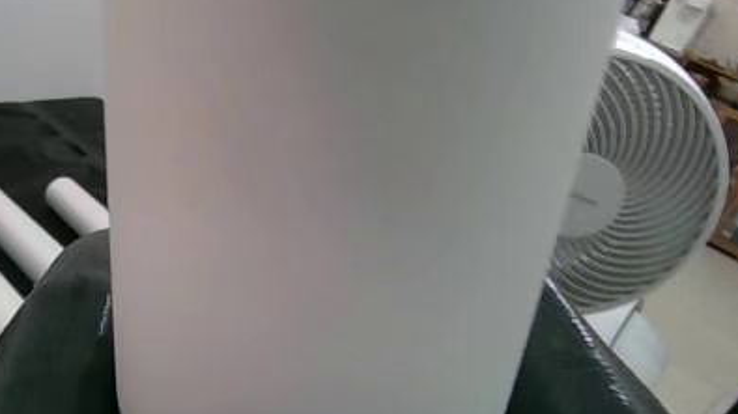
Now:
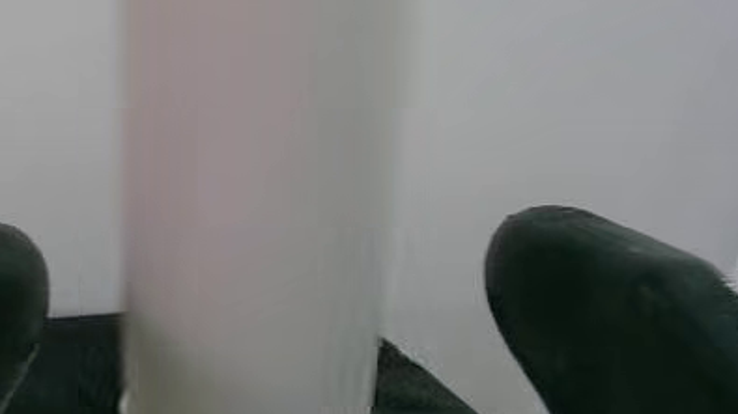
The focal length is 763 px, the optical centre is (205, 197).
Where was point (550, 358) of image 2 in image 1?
on the gripper
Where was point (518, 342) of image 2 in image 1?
on the gripper
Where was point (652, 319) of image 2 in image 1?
on the gripper
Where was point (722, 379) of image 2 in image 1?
on the gripper
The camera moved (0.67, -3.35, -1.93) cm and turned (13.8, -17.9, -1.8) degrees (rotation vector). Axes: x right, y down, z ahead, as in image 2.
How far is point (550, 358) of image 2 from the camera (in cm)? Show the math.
Match in image 1: it moves with the camera, so can't triangulate
Estimated depth ≈ 8.7 cm
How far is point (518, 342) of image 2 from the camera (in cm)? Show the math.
Match in image 1: it moves with the camera, so can't triangulate
Estimated depth ≈ 9.4 cm
